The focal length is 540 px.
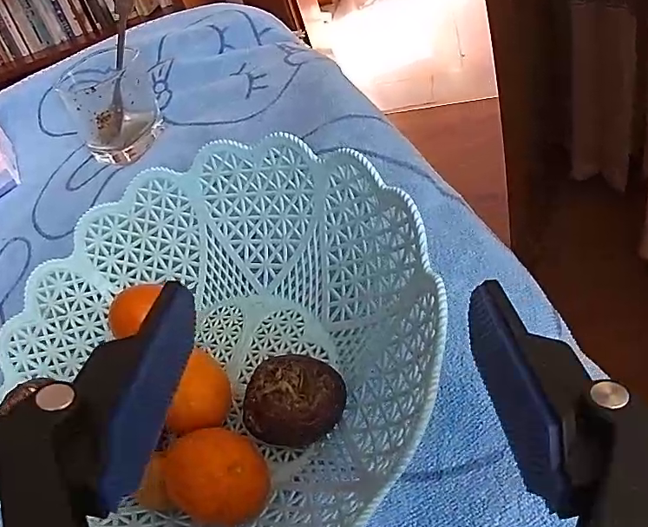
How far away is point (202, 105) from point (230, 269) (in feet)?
0.63

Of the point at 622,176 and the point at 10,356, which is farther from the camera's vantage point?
the point at 622,176

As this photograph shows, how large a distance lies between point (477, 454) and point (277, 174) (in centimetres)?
15.4

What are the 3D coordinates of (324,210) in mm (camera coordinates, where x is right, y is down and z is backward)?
(0, -24, -239)

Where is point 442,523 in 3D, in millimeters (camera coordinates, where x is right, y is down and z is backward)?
(40, 92, -167)

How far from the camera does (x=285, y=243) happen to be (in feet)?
0.84

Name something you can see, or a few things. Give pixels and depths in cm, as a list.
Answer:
- mint lattice fruit basket (297, 196): 24.8 cm

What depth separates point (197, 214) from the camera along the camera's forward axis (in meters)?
0.27

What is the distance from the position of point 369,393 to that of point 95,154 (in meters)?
0.33

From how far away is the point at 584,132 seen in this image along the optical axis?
1005mm

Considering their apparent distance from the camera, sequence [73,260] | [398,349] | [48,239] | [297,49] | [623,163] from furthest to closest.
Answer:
[623,163], [297,49], [48,239], [73,260], [398,349]

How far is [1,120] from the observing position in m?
0.49

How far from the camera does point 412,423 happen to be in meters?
0.15

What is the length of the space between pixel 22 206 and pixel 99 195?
0.292ft

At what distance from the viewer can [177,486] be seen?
0.18 meters

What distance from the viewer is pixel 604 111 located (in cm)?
95.3

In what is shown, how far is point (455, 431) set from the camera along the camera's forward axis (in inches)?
7.25

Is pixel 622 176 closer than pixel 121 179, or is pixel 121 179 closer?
pixel 121 179
